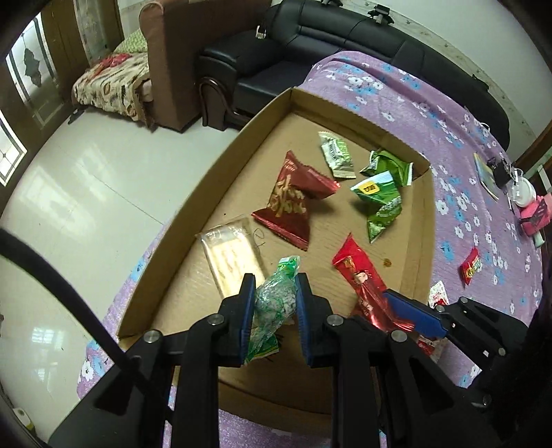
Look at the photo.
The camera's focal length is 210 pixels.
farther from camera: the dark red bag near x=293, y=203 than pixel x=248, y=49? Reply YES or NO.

NO.

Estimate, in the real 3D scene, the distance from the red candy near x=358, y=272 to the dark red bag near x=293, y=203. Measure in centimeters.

7.4 centimeters.

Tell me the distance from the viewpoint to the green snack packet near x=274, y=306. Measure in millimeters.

102 millimeters.

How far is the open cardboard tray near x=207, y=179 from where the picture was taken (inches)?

5.9 inches.

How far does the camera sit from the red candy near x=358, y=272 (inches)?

6.0 inches.

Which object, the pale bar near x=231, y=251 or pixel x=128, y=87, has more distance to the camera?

Pixel x=128, y=87.

